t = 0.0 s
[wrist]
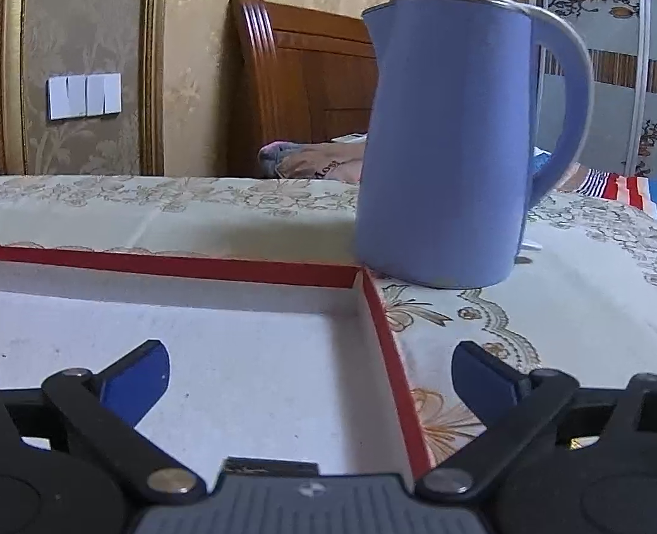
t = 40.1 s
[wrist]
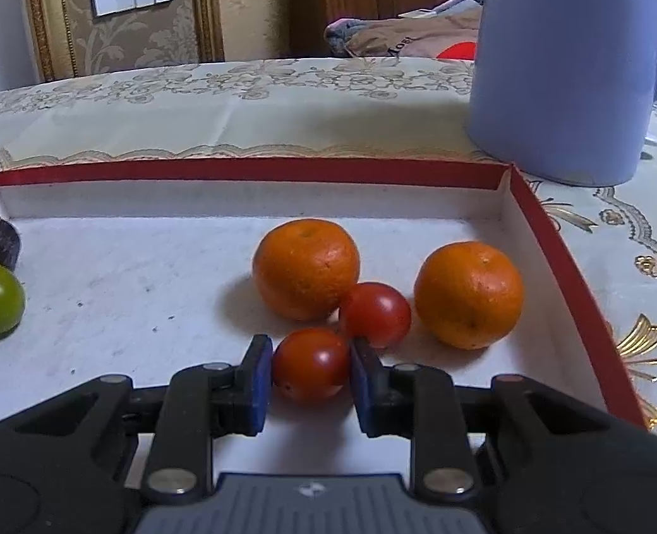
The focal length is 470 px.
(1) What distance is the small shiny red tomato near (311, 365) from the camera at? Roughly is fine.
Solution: About 0.13m from the camera.
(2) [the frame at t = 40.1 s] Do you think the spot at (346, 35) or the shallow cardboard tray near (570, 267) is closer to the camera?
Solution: The shallow cardboard tray near (570, 267), it seems.
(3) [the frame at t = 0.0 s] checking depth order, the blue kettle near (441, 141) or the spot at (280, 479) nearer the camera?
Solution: the spot at (280, 479)
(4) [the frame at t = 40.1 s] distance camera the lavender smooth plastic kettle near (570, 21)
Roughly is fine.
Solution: The depth is 0.24m.
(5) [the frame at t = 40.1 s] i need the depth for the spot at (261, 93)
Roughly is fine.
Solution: Looks like 0.43m.
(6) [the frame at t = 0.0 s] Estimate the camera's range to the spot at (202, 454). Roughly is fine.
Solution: 0.19m, roughly.
